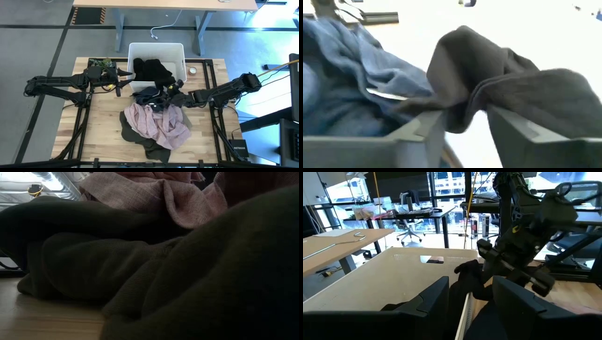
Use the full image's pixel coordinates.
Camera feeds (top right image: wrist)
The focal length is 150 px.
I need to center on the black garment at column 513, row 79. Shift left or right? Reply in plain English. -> From what I can see, right.
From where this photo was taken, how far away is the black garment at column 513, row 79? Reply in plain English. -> Close to 3.4 inches.
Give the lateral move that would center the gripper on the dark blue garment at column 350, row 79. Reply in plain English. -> That's 3.7 inches to the left.
